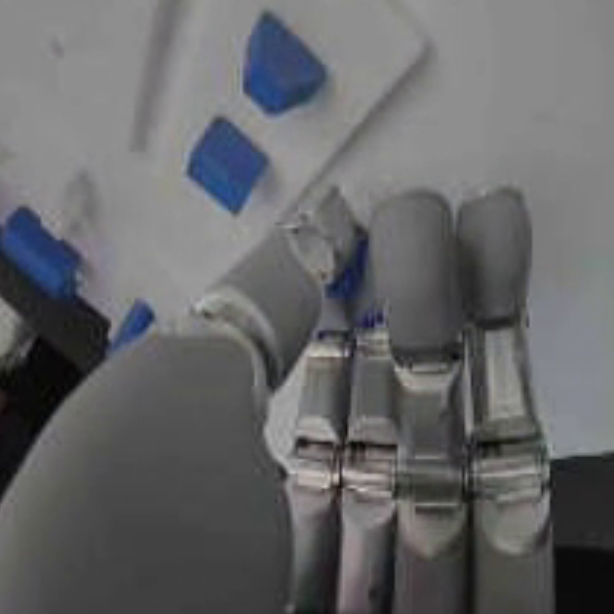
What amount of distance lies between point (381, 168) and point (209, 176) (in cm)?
5.6

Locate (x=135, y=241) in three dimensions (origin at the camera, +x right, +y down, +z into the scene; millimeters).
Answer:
(-100, -34, 223)

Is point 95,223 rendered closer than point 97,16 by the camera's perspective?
No

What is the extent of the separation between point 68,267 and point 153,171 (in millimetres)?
145

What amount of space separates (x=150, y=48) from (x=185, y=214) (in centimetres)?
7.3

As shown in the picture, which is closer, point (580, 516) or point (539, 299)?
point (539, 299)

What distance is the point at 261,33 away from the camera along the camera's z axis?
9.7 cm

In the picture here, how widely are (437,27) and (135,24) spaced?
0.095 m

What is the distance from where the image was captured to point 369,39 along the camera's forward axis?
0.317 ft

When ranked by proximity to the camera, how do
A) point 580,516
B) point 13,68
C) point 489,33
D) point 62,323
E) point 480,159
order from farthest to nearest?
1. point 62,323
2. point 580,516
3. point 13,68
4. point 480,159
5. point 489,33

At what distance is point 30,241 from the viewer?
0.822 ft

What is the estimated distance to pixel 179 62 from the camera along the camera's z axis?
0.132 meters

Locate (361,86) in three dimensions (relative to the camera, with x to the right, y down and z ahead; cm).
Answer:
(1.5, -4.9, 10.6)

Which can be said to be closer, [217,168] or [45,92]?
[217,168]

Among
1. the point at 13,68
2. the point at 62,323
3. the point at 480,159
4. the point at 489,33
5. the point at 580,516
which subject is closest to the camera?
the point at 489,33

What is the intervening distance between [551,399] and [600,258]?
0.225 ft

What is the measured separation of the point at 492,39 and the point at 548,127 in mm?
25

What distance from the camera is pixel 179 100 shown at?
14.2 centimetres

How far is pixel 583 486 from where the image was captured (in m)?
0.202

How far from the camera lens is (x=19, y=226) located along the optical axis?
0.247 m

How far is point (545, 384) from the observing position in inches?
6.27

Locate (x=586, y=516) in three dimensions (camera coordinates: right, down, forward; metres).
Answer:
(0.196, 0.105, 0.223)

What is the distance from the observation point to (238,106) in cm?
12.6
